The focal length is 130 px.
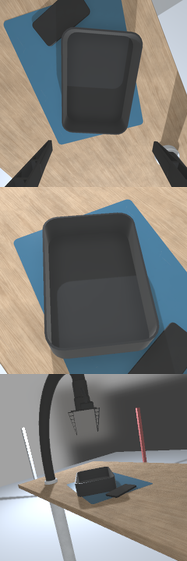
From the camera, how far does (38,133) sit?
47.1 centimetres

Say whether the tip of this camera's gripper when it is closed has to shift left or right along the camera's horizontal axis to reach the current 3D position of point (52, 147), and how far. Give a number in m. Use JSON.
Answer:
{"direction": "left", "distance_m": 0.166}

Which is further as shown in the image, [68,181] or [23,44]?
[68,181]

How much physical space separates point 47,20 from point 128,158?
558 millimetres

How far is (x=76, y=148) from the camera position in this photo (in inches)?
19.60

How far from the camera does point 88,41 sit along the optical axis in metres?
0.368

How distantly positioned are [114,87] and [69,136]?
0.245 metres

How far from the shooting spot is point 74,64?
388mm

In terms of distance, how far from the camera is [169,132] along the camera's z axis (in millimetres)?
482

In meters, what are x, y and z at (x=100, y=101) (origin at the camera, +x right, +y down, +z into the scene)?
(0.024, 0.026, 0.430)

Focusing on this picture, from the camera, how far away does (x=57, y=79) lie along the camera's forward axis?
15.94 inches

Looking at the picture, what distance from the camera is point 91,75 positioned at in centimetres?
40.0

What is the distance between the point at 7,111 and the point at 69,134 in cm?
22.6

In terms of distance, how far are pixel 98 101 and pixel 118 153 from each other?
238 mm

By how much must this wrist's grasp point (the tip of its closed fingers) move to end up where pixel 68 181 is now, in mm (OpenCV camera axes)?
(-119, 327, 419)

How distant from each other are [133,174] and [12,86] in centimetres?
58.2

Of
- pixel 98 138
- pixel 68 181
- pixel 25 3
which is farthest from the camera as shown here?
pixel 68 181

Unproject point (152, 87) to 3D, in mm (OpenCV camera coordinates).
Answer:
(195, -20, 421)

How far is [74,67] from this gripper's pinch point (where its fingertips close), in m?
0.296

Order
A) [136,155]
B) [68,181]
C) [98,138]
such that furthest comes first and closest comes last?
1. [68,181]
2. [136,155]
3. [98,138]

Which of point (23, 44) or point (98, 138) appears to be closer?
point (23, 44)

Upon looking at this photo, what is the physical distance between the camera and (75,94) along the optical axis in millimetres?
420

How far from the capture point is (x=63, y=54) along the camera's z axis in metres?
0.319

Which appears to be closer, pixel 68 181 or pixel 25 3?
pixel 25 3

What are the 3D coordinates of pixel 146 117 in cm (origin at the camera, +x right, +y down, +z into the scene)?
(19.0, 8.5, 45.8)

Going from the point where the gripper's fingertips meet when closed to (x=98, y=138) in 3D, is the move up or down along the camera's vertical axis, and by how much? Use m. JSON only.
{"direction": "down", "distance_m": 0.112}

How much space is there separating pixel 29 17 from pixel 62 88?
211mm
